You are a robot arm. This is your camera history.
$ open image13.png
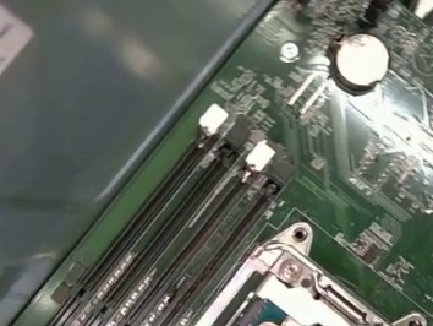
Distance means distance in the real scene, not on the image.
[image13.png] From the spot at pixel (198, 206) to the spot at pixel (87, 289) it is 5.1 cm.
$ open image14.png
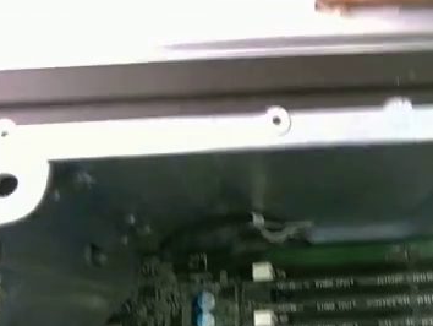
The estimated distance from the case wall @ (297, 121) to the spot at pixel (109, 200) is 7.9 cm.
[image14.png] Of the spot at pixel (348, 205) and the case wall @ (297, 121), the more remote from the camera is the spot at pixel (348, 205).
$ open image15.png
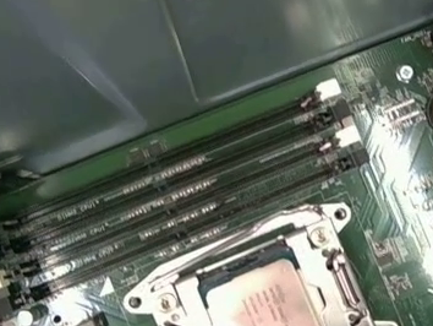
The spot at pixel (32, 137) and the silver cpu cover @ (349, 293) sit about 13.4 cm from each other.
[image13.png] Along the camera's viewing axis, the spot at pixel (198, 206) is 18.1 cm out.
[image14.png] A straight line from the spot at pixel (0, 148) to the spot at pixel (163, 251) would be 14.7 cm long.
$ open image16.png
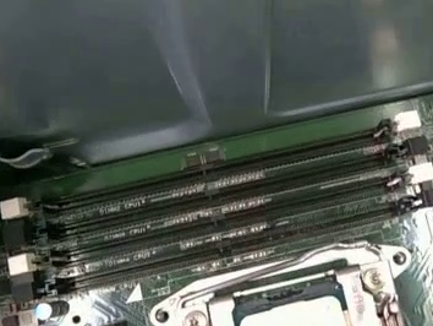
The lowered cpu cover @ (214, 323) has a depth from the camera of 17.7 cm.
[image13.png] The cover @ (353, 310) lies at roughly 16.9 cm from the camera.
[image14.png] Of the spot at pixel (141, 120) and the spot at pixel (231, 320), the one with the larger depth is the spot at pixel (231, 320).
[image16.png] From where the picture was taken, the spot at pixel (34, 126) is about 16.2 cm away.
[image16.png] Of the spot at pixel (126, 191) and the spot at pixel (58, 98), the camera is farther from the spot at pixel (126, 191).
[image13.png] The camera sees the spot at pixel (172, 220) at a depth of 18.1 cm.
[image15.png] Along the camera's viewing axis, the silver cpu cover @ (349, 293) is 19.6 cm out.
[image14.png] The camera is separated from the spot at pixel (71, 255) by 13.5 cm.
